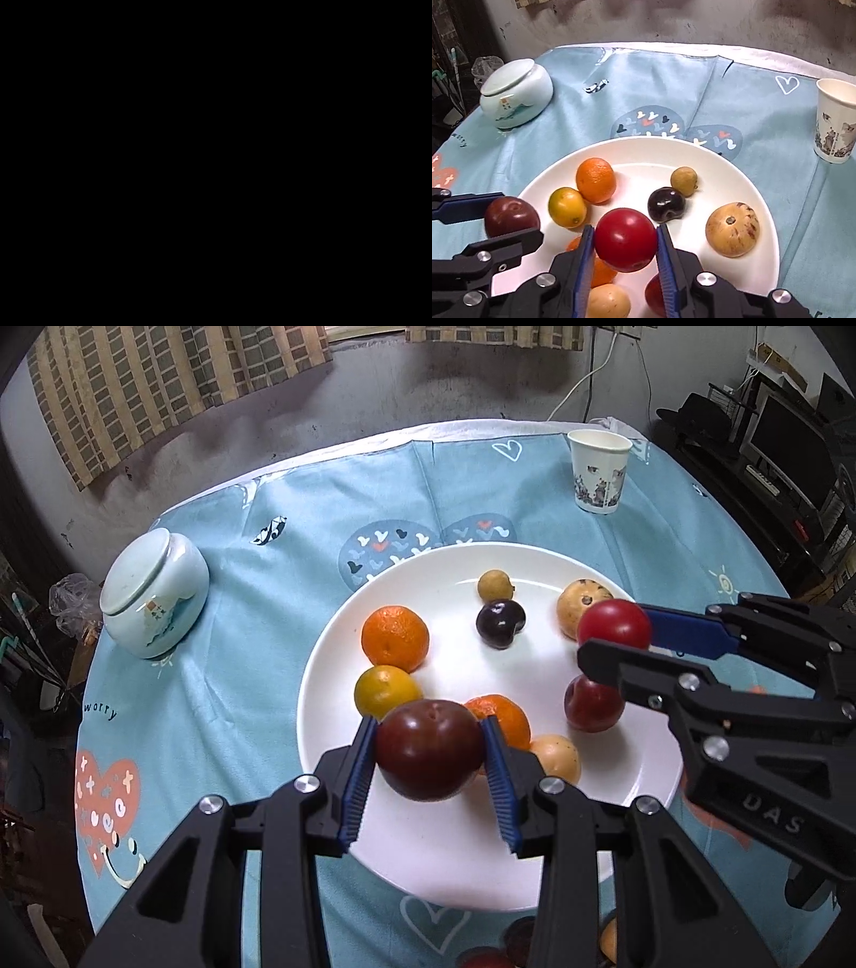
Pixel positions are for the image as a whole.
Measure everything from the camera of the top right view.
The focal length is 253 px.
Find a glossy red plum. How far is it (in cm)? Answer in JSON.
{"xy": [625, 239], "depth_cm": 10.1}
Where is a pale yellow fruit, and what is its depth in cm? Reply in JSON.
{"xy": [608, 307], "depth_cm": 15.7}
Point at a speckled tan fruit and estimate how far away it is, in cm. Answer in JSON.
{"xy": [732, 229], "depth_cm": 17.8}
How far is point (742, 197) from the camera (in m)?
0.21
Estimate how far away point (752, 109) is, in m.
0.30
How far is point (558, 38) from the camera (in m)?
1.14
